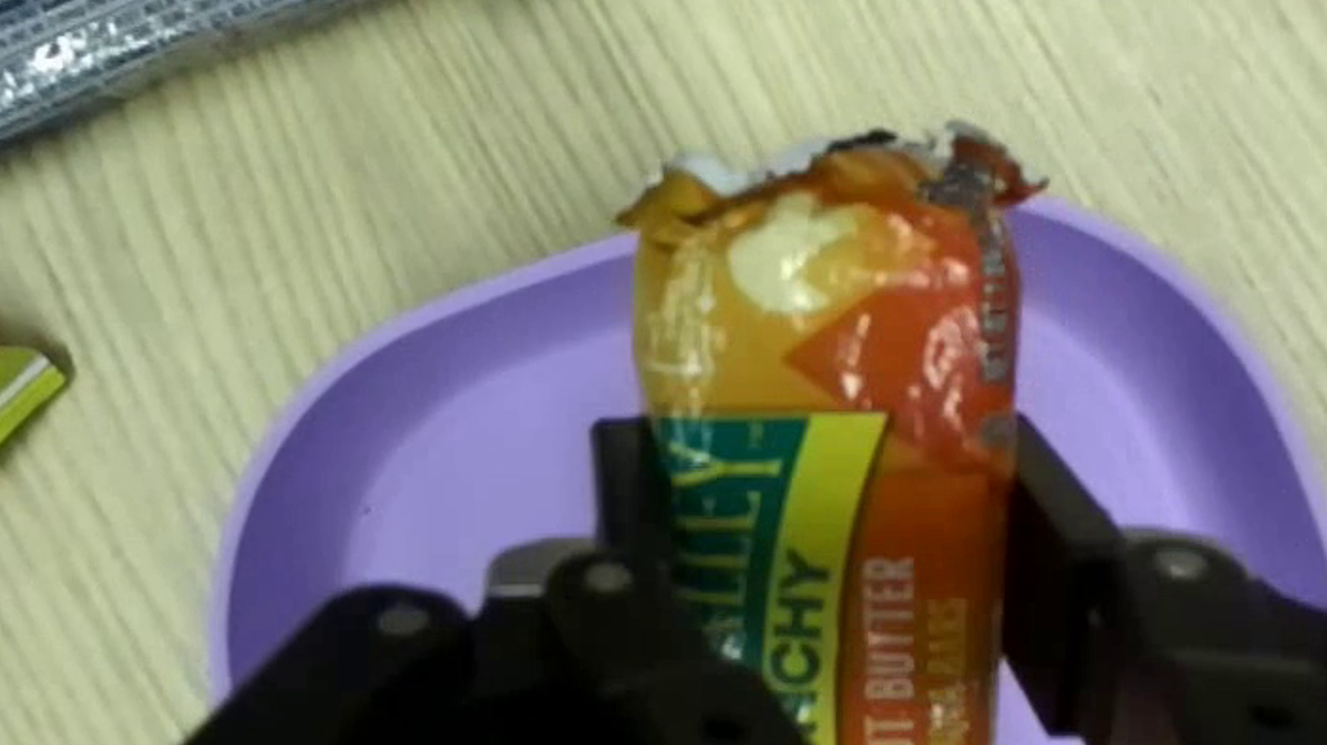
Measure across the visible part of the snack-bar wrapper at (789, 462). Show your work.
Real size ~ 3.7 cm
Endpoints: (661, 456), (1011, 474)
Apparent size = sqrt((1011 - 661)**2 + (474 - 456)**2) = 350 px
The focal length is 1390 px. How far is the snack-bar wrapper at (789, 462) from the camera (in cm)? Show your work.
Distance from the camera = focal length * real size / apparent size = 1390 * 3.7 / 350 = 14.7 cm
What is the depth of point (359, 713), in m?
0.106
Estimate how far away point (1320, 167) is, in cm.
24.2
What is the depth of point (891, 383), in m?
0.146
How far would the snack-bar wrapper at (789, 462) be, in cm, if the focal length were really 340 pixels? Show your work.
Distance from the camera = focal length * real size / apparent size = 340 * 3.7 / 350 = 3.6 cm
